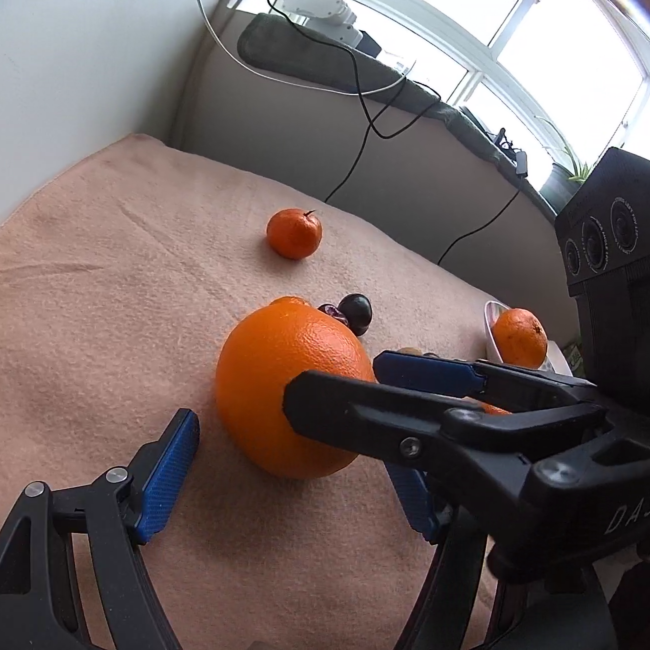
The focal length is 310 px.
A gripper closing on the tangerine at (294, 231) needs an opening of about 0.04 metres.
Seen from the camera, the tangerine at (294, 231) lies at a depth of 0.21 metres.
